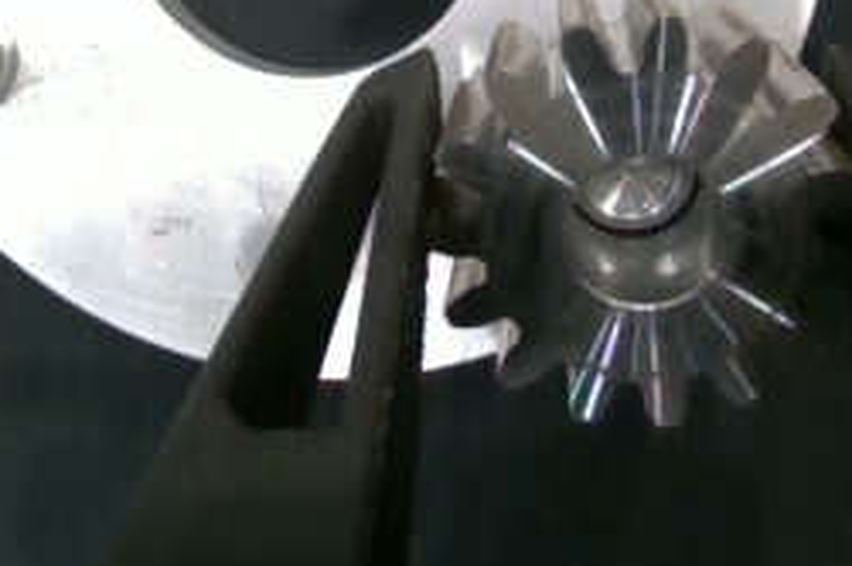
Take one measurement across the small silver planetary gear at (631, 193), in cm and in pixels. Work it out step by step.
Physical size ≈ 4.2 cm
Edge pixels: (542, 373), (727, 4)
Apparent size = √((727 − 542)² + (373 − 4)²) = 413 px
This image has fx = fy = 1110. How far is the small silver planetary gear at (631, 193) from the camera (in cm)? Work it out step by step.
Distance from the camera = focal length × physical size ÷ apparent size = 1110 × 4.2 ÷ 413 = 11.3 cm
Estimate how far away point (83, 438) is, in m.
0.172
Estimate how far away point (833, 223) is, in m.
0.106
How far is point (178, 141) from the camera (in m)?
0.155
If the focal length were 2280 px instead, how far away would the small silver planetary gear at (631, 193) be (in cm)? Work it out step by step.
Distance from the camera = focal length × physical size ÷ apparent size = 2280 × 4.2 ÷ 413 = 23.2 cm
